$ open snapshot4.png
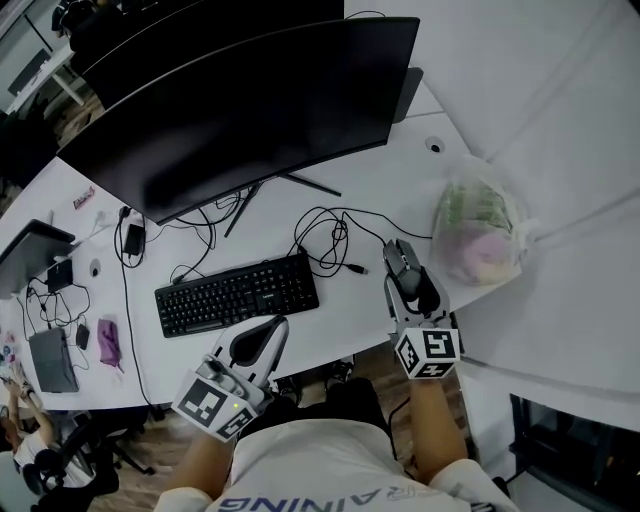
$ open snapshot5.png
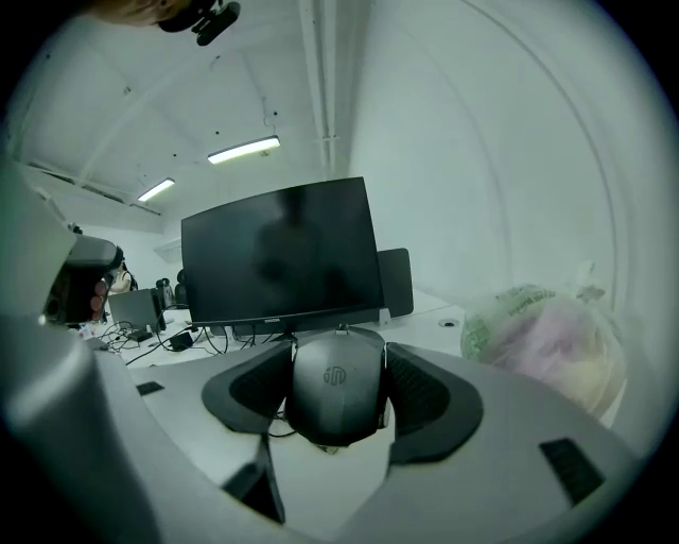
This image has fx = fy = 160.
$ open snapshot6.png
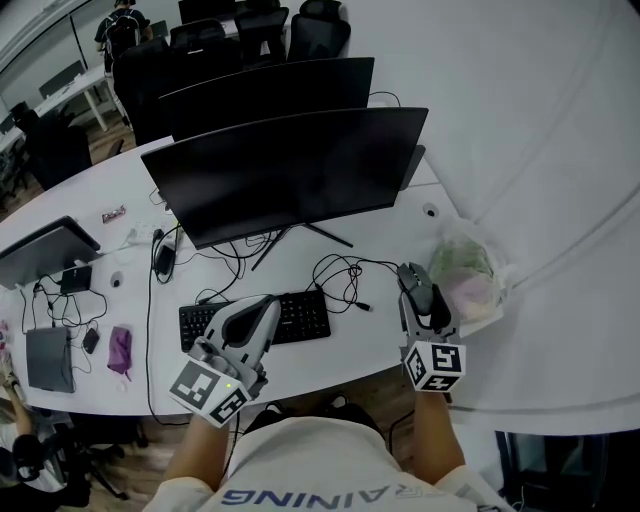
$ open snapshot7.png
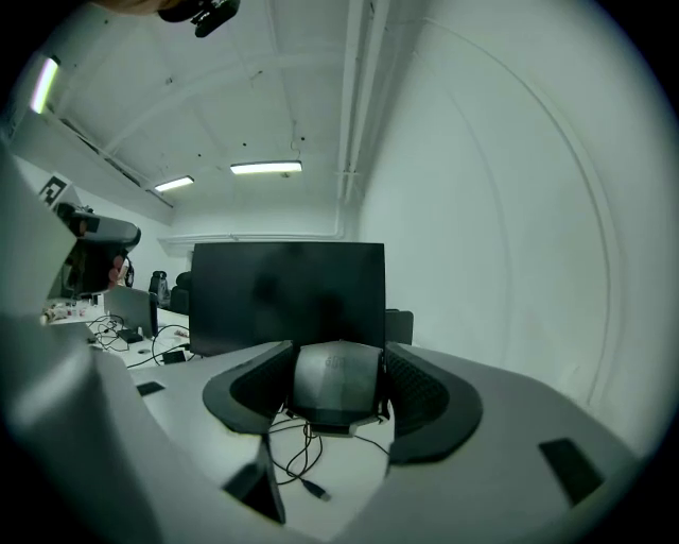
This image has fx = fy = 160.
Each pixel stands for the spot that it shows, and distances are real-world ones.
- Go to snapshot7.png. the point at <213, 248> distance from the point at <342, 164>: 222.4 centimeters
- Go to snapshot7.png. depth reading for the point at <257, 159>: 246.9 centimeters
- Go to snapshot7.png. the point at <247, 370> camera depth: 6.2 centimeters
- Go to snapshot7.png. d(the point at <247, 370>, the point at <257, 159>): 351.8 centimeters
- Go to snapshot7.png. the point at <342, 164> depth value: 207.1 centimeters
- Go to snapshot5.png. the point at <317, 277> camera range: 41.3 centimeters
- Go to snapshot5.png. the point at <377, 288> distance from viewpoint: 41.9 centimeters
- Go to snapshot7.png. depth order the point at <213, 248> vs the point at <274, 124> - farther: The point at <274, 124>
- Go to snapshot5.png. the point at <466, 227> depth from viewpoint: 49.3 centimeters
